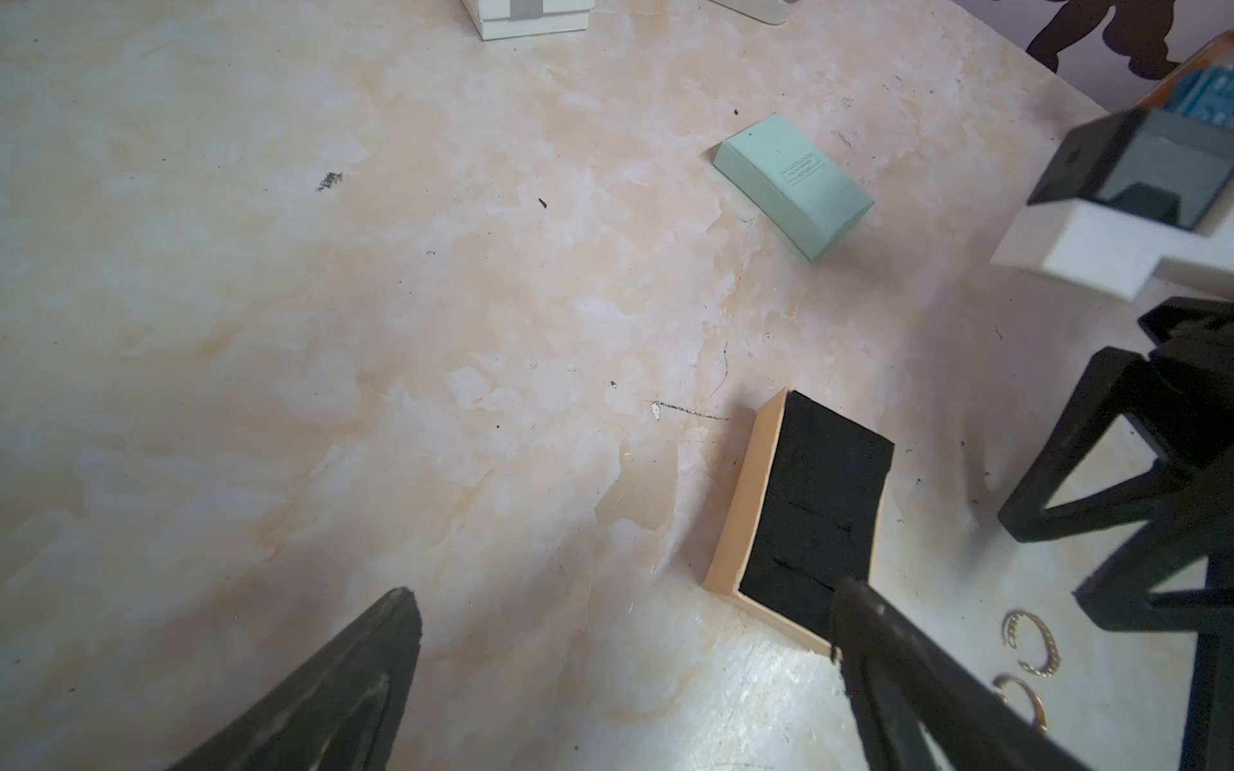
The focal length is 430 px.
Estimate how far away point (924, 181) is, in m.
0.298
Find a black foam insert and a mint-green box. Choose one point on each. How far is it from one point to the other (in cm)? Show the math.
Black foam insert: pixel (812, 547), depth ≈ 15.1 cm
Mint-green box: pixel (769, 159), depth ≈ 24.4 cm
Difference in the image plane ≈ 17.0 cm
Depth difference = 24.4 − 15.1 = 9.3 cm
Distance = √(difference in the image plane² + depth difference²) = √(17.0² + 9.3²) = 19.4 cm
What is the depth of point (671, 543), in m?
0.167
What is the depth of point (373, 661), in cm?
8.1
